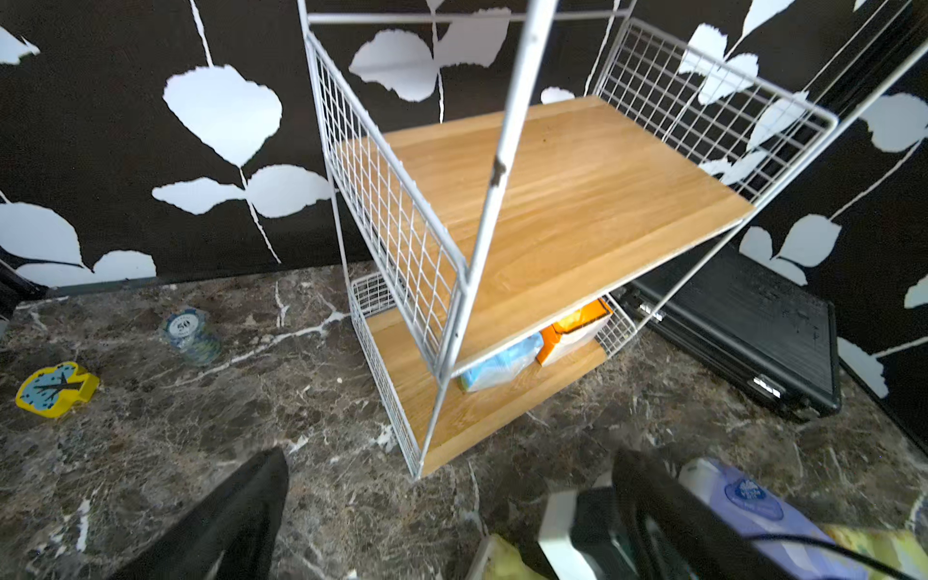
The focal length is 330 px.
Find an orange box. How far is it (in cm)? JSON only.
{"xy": [578, 327], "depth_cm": 37.7}
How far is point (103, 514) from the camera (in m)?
0.293
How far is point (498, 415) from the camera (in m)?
0.380
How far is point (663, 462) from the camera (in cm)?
39.0
